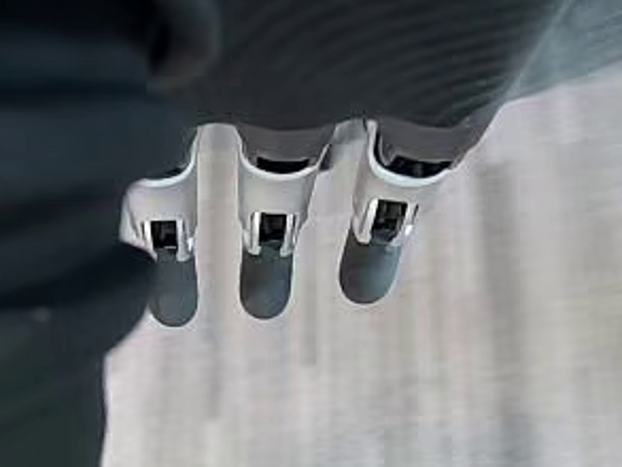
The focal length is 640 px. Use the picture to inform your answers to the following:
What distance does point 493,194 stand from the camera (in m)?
0.687

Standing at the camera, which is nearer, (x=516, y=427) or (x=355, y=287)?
(x=355, y=287)

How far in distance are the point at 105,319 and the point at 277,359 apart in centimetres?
65.6

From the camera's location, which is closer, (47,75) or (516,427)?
(47,75)

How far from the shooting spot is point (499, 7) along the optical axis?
76 millimetres

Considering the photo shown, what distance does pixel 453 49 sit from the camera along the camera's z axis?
8.1 cm

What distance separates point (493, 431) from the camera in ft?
1.934

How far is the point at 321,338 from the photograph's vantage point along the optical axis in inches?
27.32

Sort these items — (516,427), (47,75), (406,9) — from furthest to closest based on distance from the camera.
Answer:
(516,427)
(406,9)
(47,75)

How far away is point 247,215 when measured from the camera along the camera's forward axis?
155 mm

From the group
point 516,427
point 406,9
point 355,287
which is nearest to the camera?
point 406,9

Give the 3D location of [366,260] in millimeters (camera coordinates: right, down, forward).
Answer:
(14, 7, 170)

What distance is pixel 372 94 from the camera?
0.087m

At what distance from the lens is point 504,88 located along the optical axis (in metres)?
0.094

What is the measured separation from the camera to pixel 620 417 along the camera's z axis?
559 mm

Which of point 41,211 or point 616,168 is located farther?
point 616,168

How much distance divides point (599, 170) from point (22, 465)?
2.210 ft

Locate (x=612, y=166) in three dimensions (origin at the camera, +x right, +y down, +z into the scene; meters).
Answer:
(0.278, -0.057, 0.654)

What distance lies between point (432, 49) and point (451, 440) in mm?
573

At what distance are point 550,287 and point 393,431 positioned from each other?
0.199 metres

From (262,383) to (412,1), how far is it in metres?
0.658

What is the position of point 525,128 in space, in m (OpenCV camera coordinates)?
(0.213, -0.101, 0.704)
